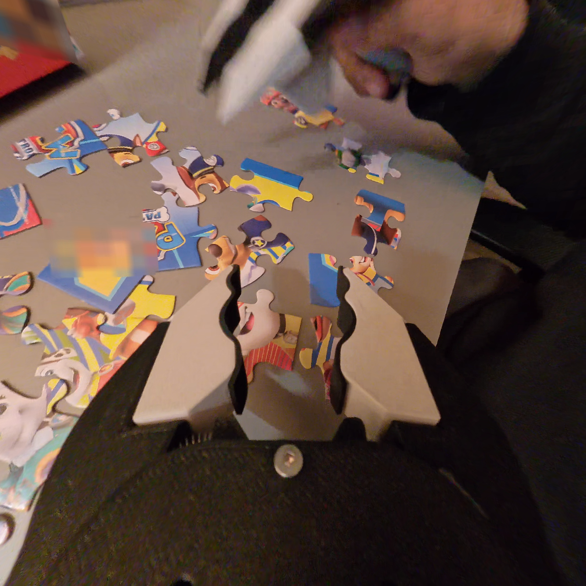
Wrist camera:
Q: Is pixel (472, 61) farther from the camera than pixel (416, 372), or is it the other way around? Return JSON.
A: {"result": "pixel (472, 61)"}
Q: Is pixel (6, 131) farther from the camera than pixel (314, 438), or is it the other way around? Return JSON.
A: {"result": "pixel (6, 131)"}
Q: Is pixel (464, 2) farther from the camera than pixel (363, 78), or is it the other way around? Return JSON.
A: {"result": "pixel (363, 78)"}
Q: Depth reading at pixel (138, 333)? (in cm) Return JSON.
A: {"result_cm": 16.4}
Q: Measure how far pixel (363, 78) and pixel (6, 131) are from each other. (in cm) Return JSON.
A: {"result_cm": 29.9}
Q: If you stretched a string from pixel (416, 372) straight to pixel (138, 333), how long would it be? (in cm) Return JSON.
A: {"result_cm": 16.7}
